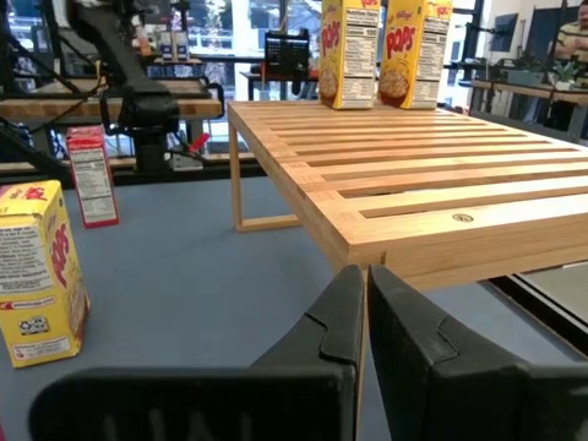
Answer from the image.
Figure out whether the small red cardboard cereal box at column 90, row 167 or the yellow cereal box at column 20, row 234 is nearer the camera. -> The yellow cereal box
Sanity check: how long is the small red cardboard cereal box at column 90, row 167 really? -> Approximately 13.2 cm
